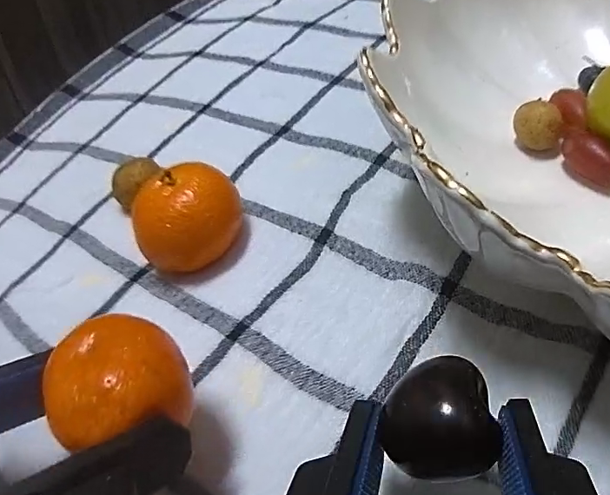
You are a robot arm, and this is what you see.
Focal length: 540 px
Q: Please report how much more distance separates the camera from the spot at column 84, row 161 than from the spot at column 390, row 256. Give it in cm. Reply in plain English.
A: Approximately 10 centimetres.
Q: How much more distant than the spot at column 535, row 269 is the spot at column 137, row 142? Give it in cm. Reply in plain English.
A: Looks like 18 centimetres.
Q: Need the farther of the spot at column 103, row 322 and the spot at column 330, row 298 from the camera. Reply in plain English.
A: Farther: the spot at column 330, row 298
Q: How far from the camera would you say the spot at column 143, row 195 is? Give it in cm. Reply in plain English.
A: The spot at column 143, row 195 sits about 21 centimetres away.
